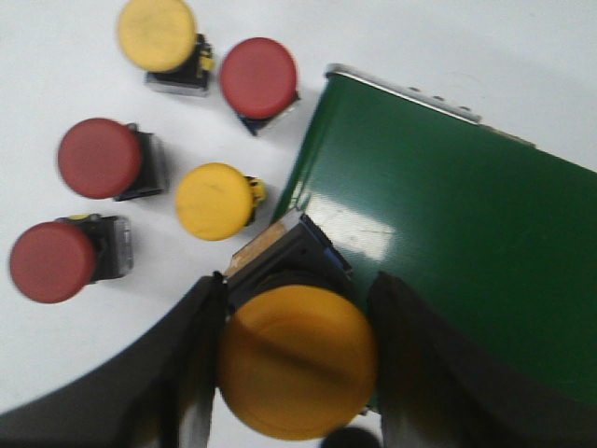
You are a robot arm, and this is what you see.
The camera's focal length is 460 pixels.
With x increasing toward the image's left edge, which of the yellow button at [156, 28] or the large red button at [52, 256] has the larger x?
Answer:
the large red button
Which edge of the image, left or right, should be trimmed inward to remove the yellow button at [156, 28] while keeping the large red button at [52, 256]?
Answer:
right
